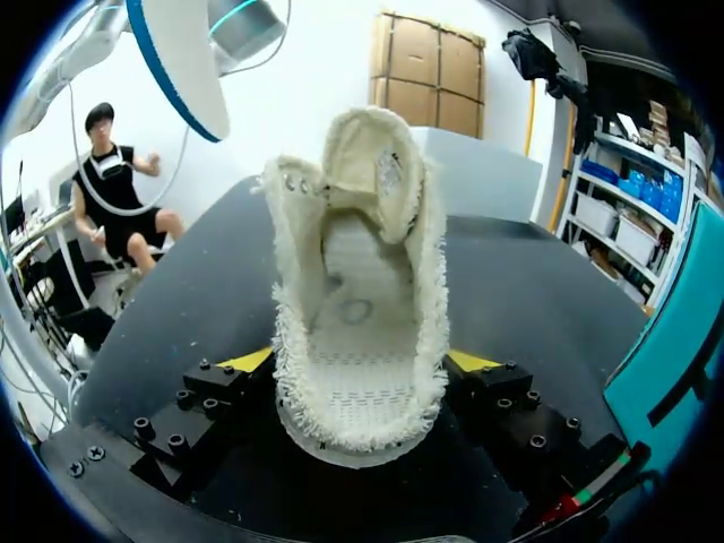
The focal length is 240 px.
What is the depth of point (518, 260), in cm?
26.4
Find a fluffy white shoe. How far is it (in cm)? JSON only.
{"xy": [360, 342], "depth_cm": 12.7}
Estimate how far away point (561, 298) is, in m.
0.19
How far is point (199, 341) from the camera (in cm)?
12.4
